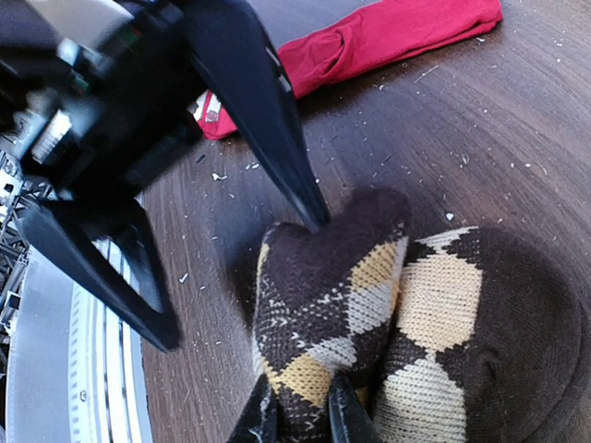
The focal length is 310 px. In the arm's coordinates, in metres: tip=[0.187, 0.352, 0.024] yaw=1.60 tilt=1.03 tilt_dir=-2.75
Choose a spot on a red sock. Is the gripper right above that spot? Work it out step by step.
Red sock: at (389, 31)
Spot straight below the gripper: (335, 385)
Gap right in the picture ≈ 0.059 m
Gap up in the picture ≈ 0.192 m
Picture right, in the arm's axes = (cos(yaw), sin(yaw)) = (cos(1.60), sin(1.60)) = (-0.029, 1.000)
Picture up, in the arm's axes = (-sin(yaw), cos(yaw)) = (-1.000, -0.029)
Move = gap right × picture right + gap up × picture up = 0.059 × (-0.029, 1.000) + 0.192 × (-1.000, -0.029) = (-0.194, 0.053) m
Target = tip + move = (0.187, 0.352) + (-0.194, 0.053) = (-0.007, 0.405) m
Distance to move = √((-0.194)² + 0.053²) = 0.201 m
Lined up (within 0.02 m)? 0.201 ≥ 0.02, so no
